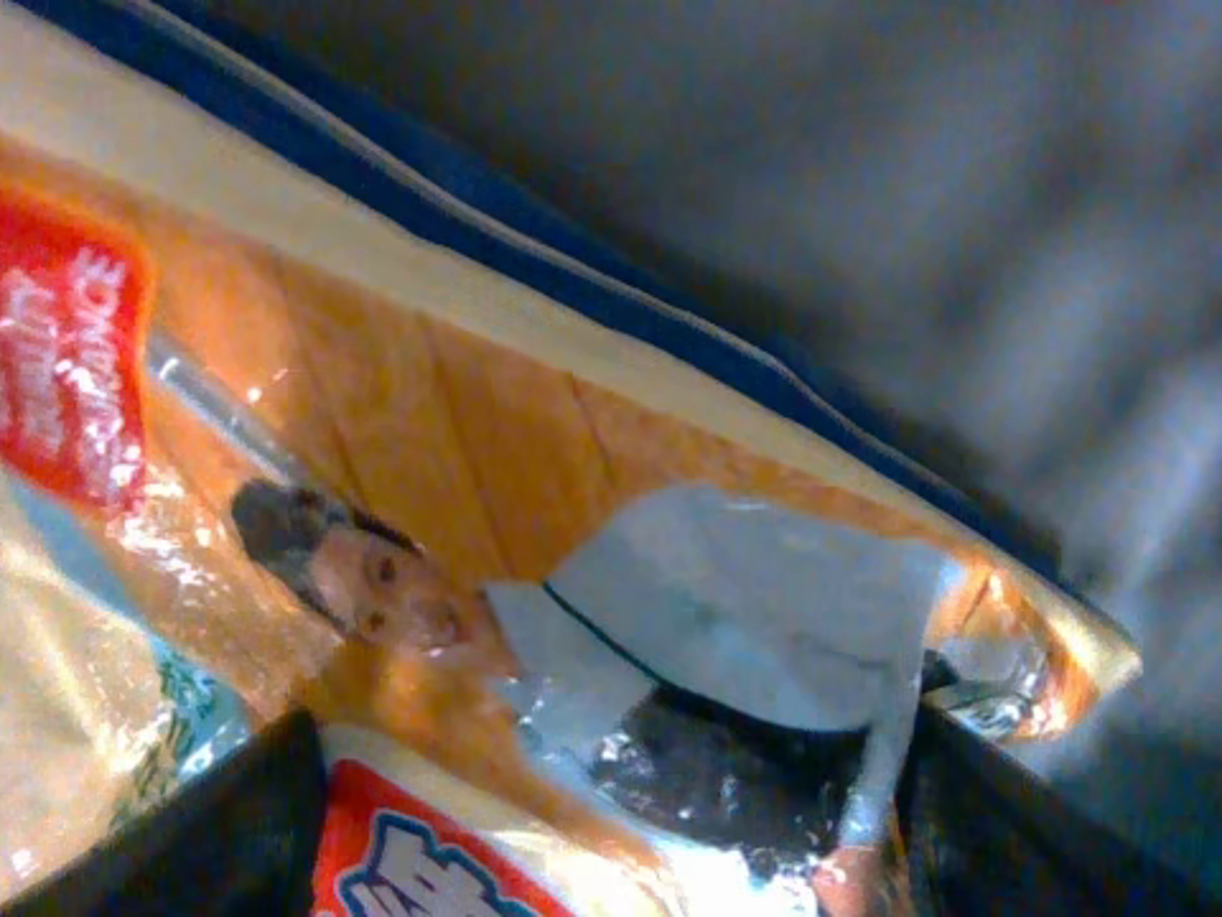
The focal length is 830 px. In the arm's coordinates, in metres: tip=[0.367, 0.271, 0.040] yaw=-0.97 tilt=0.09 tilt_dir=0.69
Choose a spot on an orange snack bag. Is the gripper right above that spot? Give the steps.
Orange snack bag: pixel (436, 510)
Where the gripper would land: (605, 752)
Error right in the picture ~ -0.016 m
Error up in the picture ~ 0.034 m
Picture right, in the arm's axes = (cos(yaw), sin(yaw)) = (cos(-0.97), sin(-0.97)) = (0.565, -0.825)
Picture up, in the arm's axes = (-sin(yaw), cos(yaw)) = (0.825, 0.565)
Move = error right * picture right + error up * picture up = -0.016 * (0.565, -0.825) + 0.034 * (0.825, 0.565) = (0.019, 0.032) m
Goal = tip + move = (0.367, 0.271) + (0.019, 0.032) = (0.386, 0.303) m
Distance to move = sqrt(0.019**2 + 0.032**2) = 0.037 m
Lined up (within 0.02 m)? 0.037 >= 0.02, so no
